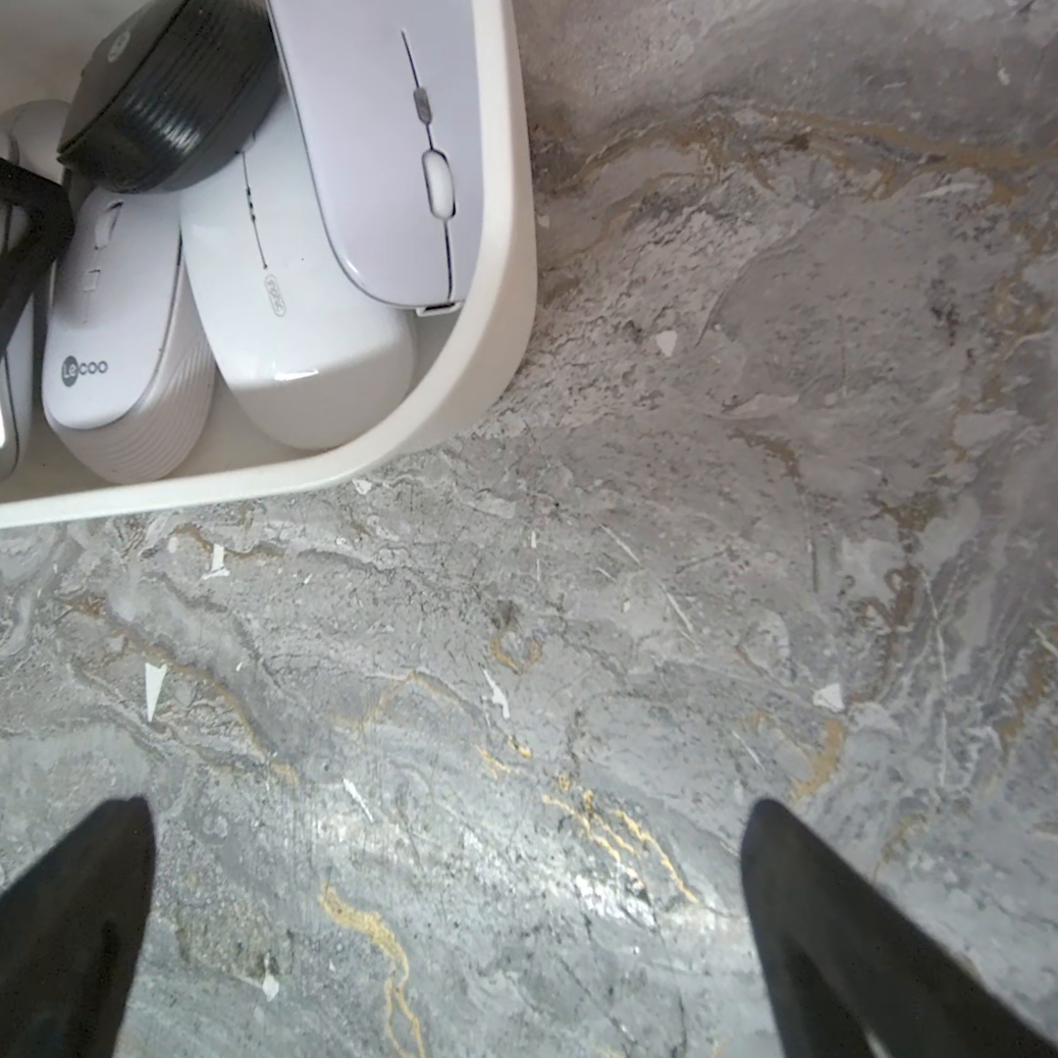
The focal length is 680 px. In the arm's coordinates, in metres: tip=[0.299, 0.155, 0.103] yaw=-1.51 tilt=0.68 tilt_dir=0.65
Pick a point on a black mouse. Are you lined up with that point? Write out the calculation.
Black mouse: pixel (176, 94)
Where the gripper would land if lowered straight down: (593, 681)
Gap right in the picture ≈ -0.092 m
Gap up in the picture ≈ 0.140 m
Picture right, in the arm's axes = (cos(yaw), sin(yaw)) = (cos(-1.51), sin(-1.51)) = (0.061, -0.998)
Picture up, in the arm's axes = (-sin(yaw), cos(yaw)) = (0.998, 0.061)
Move = gap right · picture right + gap up · picture up = -0.092 · (0.061, -0.998) + 0.140 · (0.998, 0.061) = (0.134, 0.100) m
New position = tip + move = (0.299, 0.155) + (0.134, 0.100) = (0.433, 0.255) m
Distance to move = √(0.134² + 0.100²) = 0.167 m
Lined up (within 0.02 m)? 0.167 ≥ 0.02, so no
